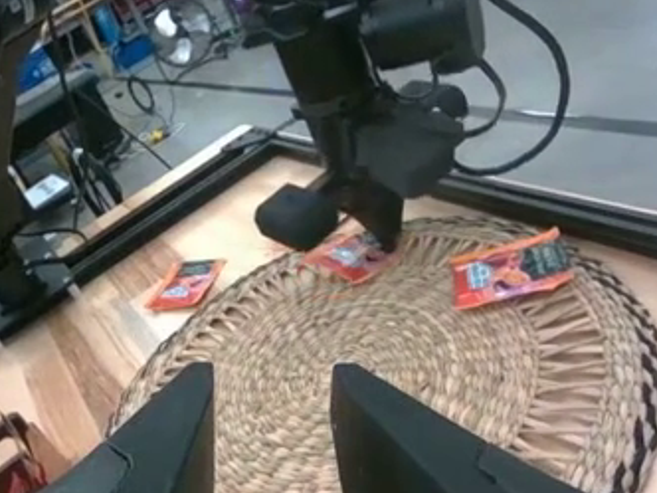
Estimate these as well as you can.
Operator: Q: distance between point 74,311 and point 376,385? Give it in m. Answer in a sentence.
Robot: Measured in 3D, the distance from point 74,311 to point 376,385 is 0.659 m.
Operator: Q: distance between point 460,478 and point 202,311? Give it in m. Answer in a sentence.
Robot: Measured in 3D, the distance from point 460,478 to point 202,311 is 0.535 m.
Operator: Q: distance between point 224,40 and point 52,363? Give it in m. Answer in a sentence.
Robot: Measured in 3D, the distance from point 224,40 to point 52,363 is 5.265 m.
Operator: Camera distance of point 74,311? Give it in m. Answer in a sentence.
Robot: From the lens, point 74,311 is about 0.687 m away.
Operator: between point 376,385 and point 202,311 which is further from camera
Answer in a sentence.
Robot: Between point 376,385 and point 202,311, the more distant from the lens is point 202,311.
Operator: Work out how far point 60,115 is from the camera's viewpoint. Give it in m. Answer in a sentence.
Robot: Measured from the camera, point 60,115 is 1.097 m away.
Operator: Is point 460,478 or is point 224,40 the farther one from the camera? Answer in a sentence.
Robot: Checking point 460,478 against point 224,40, the farther from the camera turns out to be point 224,40.
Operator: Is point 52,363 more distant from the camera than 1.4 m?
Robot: No
